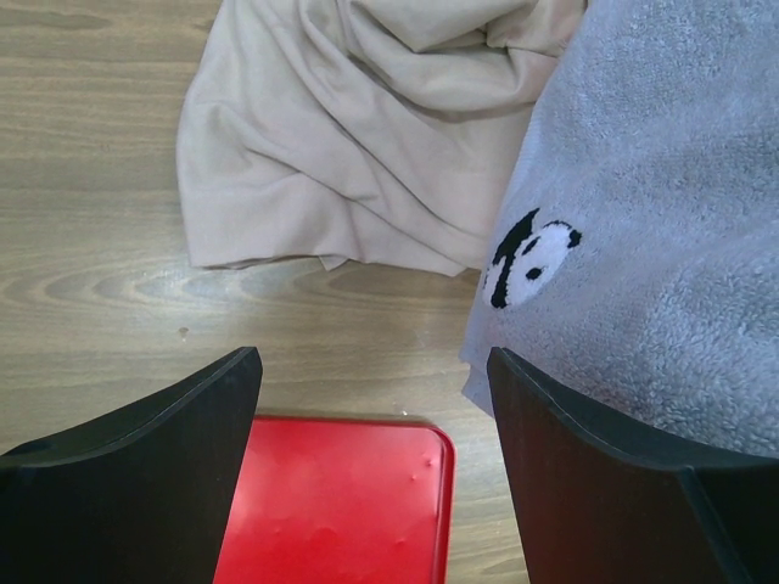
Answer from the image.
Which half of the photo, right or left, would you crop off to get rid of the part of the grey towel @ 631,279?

right

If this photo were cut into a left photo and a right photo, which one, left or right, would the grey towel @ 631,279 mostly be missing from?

left

